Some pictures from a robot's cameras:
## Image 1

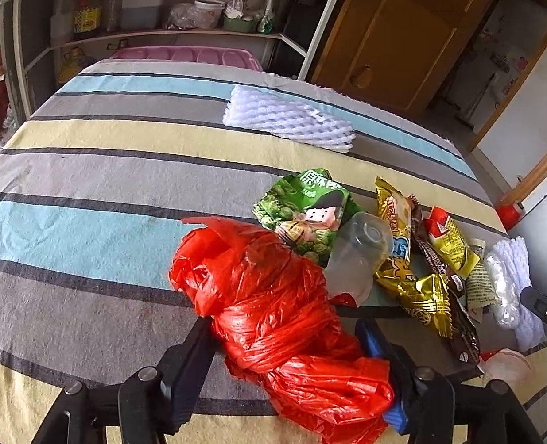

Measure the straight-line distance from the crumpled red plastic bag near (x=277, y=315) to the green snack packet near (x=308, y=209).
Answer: approximately 0.08m
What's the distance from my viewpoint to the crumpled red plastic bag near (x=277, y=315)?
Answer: approximately 0.09m
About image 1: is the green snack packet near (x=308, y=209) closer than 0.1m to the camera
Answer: no
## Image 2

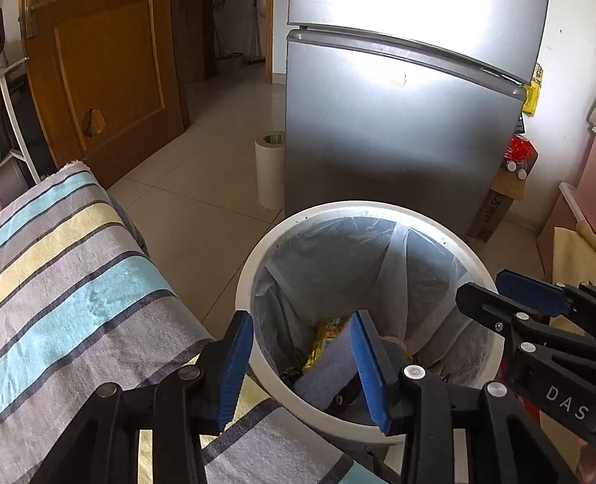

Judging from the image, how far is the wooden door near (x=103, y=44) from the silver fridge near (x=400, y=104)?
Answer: approximately 1.17m
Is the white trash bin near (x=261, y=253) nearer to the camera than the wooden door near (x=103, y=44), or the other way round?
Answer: the white trash bin
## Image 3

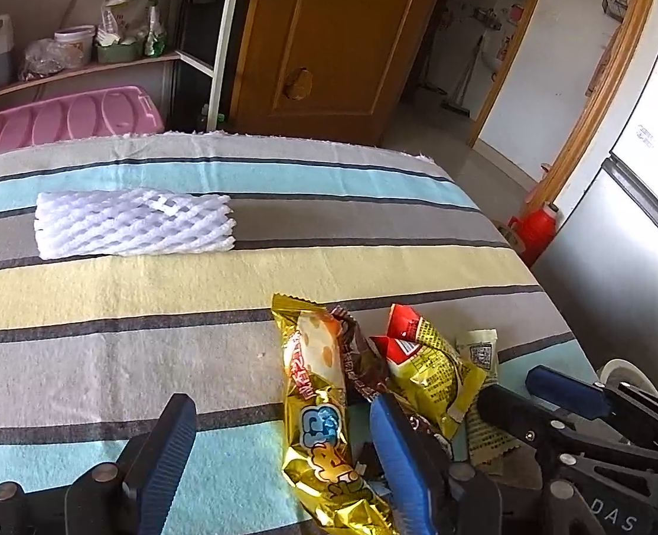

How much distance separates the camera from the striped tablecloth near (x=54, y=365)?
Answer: approximately 0.12m
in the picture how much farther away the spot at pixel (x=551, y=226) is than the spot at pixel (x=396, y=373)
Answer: approximately 0.85m
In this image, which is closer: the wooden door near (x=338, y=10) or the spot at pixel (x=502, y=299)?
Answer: the spot at pixel (x=502, y=299)
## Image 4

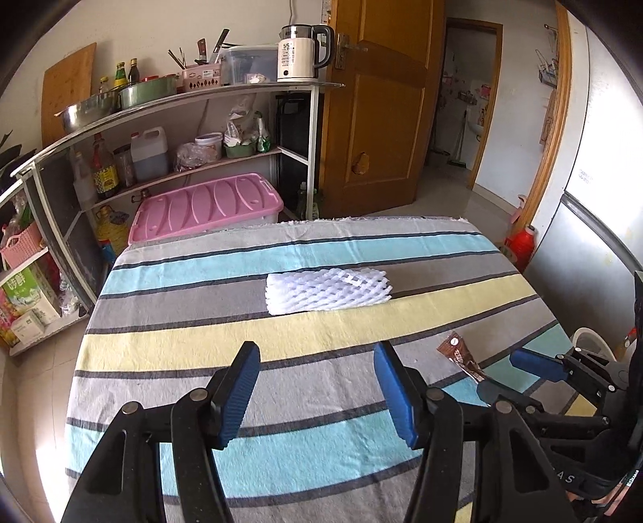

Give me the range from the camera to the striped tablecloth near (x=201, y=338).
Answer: approximately 0.20m
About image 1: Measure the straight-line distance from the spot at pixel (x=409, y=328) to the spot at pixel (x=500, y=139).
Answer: approximately 2.61m
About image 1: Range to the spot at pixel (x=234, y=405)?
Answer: approximately 0.10m
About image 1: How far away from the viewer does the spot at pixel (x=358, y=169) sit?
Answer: approximately 0.24m
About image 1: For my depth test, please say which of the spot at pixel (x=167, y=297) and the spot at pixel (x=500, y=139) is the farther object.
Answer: the spot at pixel (x=500, y=139)
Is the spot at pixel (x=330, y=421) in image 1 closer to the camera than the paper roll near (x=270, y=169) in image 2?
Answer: yes
